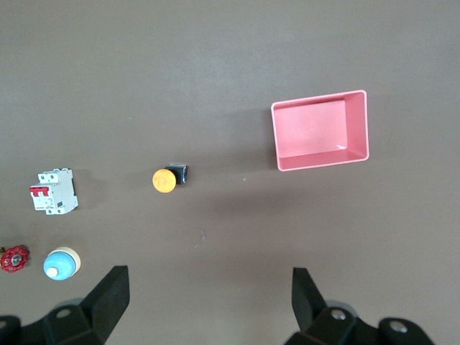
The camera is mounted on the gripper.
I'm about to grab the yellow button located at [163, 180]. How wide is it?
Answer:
36 millimetres, roughly.
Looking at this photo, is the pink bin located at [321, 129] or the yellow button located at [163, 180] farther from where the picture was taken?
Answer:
The pink bin is further away.
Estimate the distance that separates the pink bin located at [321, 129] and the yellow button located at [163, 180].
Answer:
Roughly 288 millimetres.
